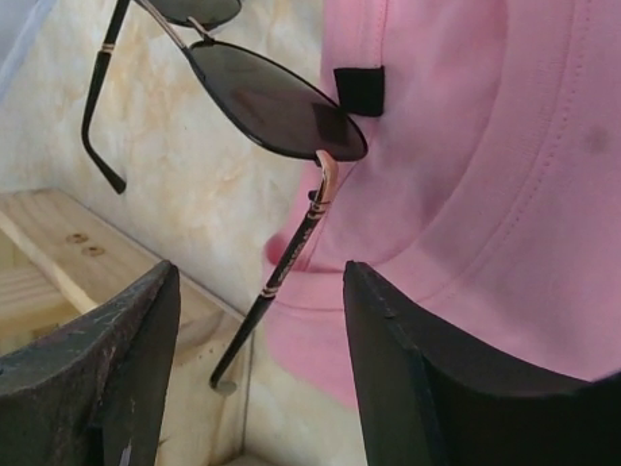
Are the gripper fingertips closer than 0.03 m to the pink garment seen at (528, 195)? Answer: no
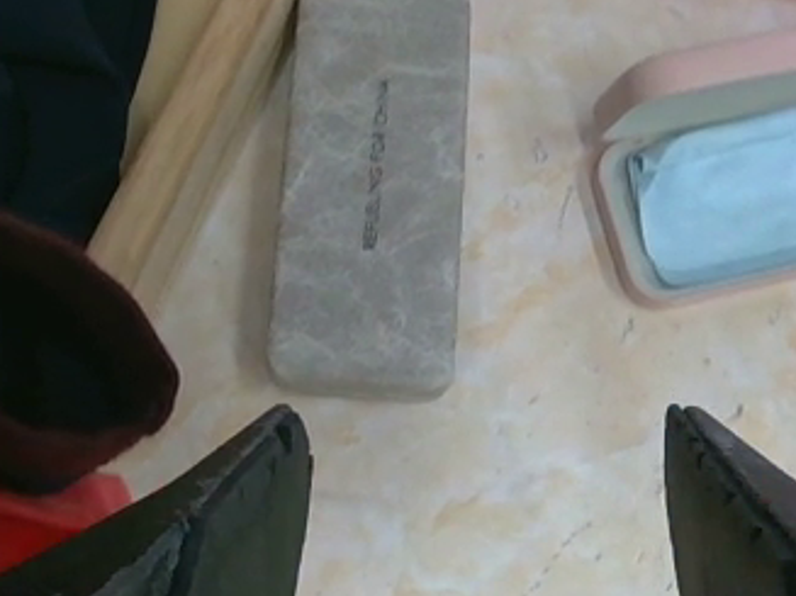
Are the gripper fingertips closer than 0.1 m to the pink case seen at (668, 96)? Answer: no
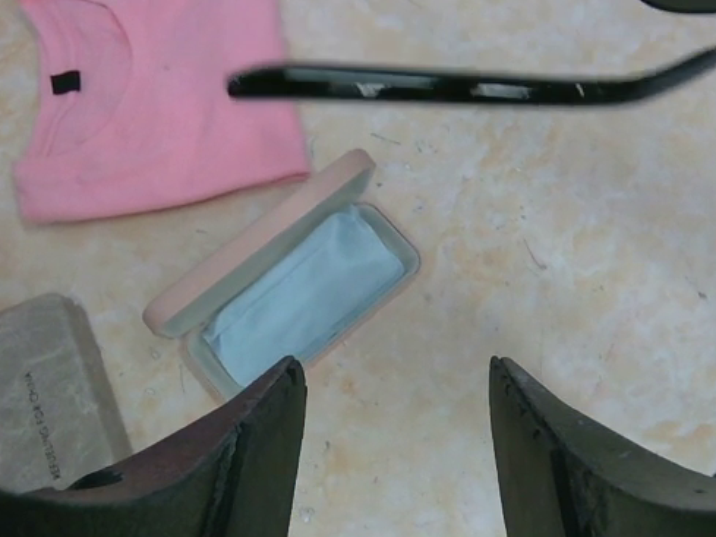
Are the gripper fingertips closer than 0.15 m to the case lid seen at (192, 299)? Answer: no
